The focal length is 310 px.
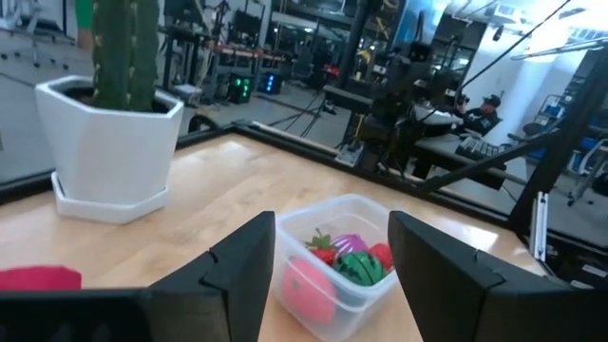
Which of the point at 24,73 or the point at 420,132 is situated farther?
the point at 24,73

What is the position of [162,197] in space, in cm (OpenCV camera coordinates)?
(-19.3, 3.1, 41.2)

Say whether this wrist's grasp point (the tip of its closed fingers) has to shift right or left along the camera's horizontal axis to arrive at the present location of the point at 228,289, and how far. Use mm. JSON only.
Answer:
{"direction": "left", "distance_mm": 26}

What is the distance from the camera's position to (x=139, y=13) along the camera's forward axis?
12.45 inches

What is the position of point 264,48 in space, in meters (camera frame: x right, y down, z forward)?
(-0.560, -1.672, 4.097)

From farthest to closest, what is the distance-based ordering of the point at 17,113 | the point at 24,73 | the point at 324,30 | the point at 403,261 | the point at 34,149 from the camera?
the point at 324,30
the point at 24,73
the point at 17,113
the point at 34,149
the point at 403,261

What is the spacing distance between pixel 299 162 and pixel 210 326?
68.9 cm

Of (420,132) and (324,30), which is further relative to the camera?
(324,30)

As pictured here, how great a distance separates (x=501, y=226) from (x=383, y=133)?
0.338 meters

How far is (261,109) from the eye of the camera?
3.991 metres

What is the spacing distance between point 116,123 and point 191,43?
3.546 m

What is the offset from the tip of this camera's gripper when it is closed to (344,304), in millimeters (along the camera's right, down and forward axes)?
(21, 89, 146)

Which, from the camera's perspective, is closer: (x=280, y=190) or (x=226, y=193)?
(x=226, y=193)

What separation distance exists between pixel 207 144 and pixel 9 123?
90.84 inches

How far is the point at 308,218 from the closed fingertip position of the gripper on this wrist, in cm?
22.9

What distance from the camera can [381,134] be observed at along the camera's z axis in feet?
2.379

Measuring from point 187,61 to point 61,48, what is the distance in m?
1.806

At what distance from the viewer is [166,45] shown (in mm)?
3237

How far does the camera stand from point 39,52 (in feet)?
11.571

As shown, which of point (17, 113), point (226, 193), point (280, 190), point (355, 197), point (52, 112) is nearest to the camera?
point (52, 112)

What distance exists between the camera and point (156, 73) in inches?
14.06

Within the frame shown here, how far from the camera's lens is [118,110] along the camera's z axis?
0.329 meters

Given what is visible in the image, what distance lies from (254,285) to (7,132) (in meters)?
2.729

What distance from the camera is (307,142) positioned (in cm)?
87.4

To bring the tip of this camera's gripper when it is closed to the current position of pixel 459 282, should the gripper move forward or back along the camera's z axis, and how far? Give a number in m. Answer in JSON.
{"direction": "back", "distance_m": 0.044}

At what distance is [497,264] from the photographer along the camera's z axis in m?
0.067

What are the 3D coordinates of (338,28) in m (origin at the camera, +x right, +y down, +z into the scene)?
(0.428, -1.935, 4.083)
